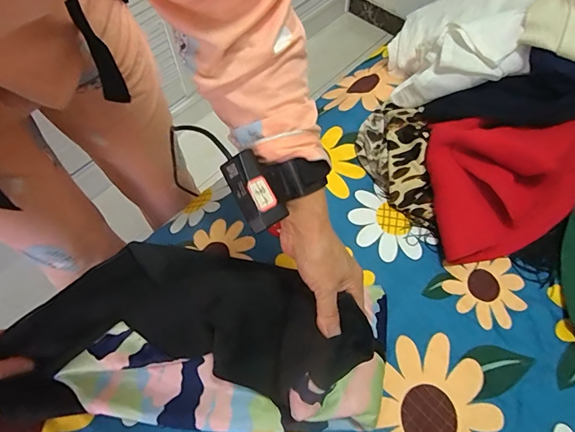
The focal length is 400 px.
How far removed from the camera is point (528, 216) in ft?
1.611

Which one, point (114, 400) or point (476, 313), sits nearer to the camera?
point (114, 400)

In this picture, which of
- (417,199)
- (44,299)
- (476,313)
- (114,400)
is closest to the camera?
(114,400)

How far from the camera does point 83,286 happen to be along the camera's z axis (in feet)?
1.820

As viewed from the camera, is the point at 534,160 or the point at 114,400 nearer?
the point at 114,400

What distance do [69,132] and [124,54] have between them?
15.1cm

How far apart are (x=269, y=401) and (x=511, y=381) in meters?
0.272

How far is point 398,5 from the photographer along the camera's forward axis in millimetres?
1477

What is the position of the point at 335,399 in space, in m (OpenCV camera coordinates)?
(0.048, 0.179, 0.387)

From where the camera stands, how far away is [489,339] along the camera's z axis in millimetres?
463

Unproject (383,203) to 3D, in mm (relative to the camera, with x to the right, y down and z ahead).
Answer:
(138, -17, 563)

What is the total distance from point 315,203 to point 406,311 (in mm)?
213

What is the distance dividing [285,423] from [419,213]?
1.029 feet

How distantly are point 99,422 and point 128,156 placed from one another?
1.129ft

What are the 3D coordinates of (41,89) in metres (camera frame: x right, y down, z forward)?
(-0.255, -0.131, 0.429)

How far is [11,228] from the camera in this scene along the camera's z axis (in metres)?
0.522

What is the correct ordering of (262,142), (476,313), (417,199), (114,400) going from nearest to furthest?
(262,142)
(114,400)
(476,313)
(417,199)

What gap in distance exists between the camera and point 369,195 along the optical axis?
0.571m

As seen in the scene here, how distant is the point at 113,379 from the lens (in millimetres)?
432

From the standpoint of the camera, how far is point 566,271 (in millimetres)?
503

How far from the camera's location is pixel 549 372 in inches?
17.50

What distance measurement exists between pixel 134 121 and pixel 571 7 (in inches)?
23.74

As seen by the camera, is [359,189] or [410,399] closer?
[410,399]
